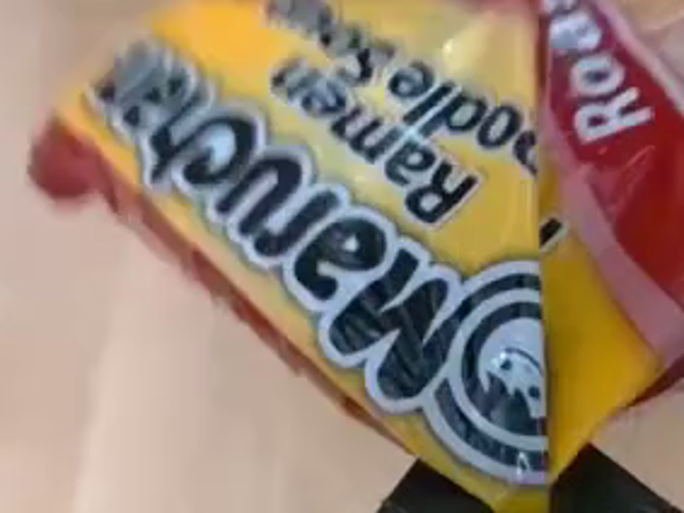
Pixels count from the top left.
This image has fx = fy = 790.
Q: So how far away from us is the point at [569, 381] in this picture? Answer in a sentence.
A: Measured from the camera, the point at [569, 381] is 8.4 cm away.
Q: how far away is the point at [569, 381] from the point at [491, 335]
Answer in a sentence.
A: Going straight from the point at [491, 335] to the point at [569, 381] covers 1.1 cm.
Q: What's the distance to the point at [663, 369] from the camera position? Answer in a sentence.
A: Measured from the camera, the point at [663, 369] is 8.5 cm away.
Q: Can you tell me whether the point at [358, 107] or the point at [530, 492] is closer to the camera? Answer in a sentence.
A: Between the point at [358, 107] and the point at [530, 492], the one more in the foreground is the point at [530, 492].
Q: How far is the point at [281, 274] from where the picture was taken? Answer in a sentence.
A: From the look of it, the point at [281, 274] is 9.1 cm from the camera.
Q: The point at [455, 54] — depth? Answer in a sentence.
A: The point at [455, 54] has a depth from the camera of 9.9 cm.
Q: From the camera, how far is the point at [491, 335]? Answer in a sentence.
A: From where the picture was taken, the point at [491, 335] is about 8.1 cm away.
